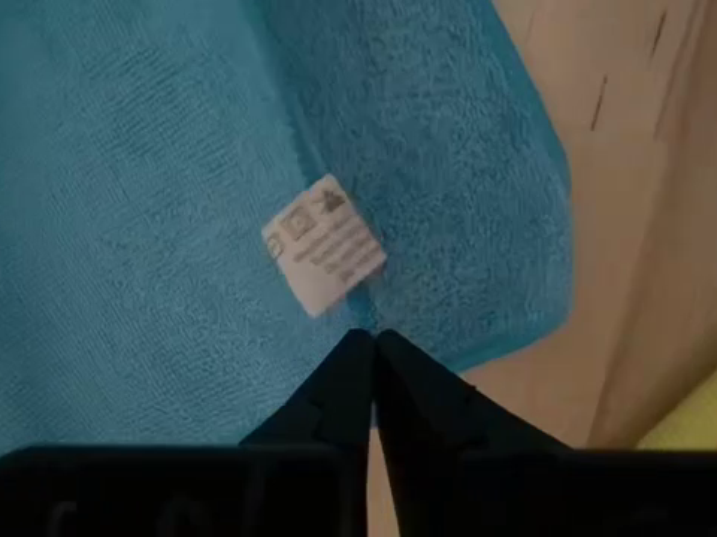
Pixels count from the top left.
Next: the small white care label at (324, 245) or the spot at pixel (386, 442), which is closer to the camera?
The spot at pixel (386, 442), I think.
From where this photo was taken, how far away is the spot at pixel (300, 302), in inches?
Its depth is about 5.2 in.
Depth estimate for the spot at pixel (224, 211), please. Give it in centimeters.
Roughly 13.9 cm.
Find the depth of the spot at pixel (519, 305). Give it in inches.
About 5.4 in.
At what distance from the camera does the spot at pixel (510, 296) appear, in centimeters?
Around 13.8 cm.
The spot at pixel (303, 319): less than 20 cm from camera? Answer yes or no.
Yes.
